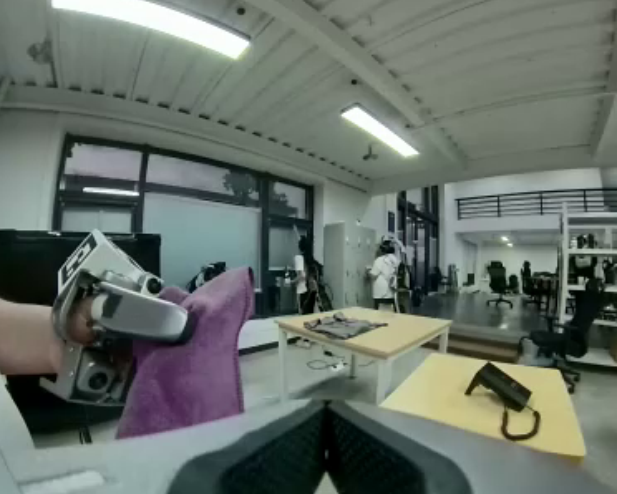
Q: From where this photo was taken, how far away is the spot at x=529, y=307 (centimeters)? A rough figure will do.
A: 393 centimeters.
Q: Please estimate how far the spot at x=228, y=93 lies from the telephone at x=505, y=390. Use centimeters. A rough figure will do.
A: 270 centimeters.
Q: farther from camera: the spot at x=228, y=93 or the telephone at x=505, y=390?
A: The spot at x=228, y=93.
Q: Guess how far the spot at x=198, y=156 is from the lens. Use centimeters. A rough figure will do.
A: 278 centimeters.
